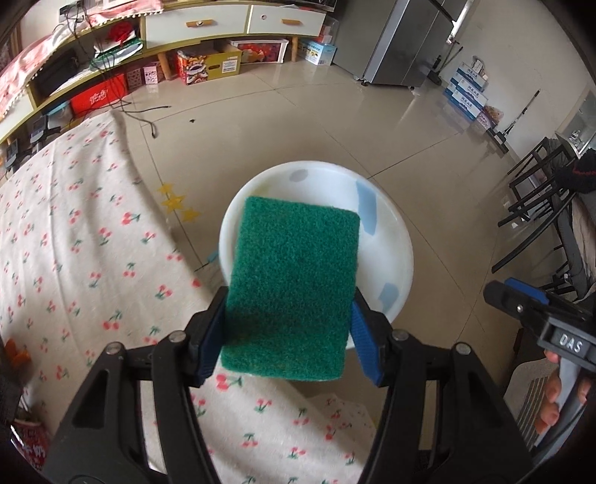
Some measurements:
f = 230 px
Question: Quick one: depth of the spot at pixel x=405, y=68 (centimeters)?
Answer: 112.0 cm

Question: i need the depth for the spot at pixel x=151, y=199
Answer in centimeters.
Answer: 18.3 cm

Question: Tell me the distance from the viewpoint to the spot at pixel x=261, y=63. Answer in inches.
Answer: 40.2 in

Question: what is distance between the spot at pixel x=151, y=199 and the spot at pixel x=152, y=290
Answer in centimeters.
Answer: 8.8 cm

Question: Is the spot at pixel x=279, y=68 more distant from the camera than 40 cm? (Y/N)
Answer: Y

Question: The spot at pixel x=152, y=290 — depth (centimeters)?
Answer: 14.2 cm

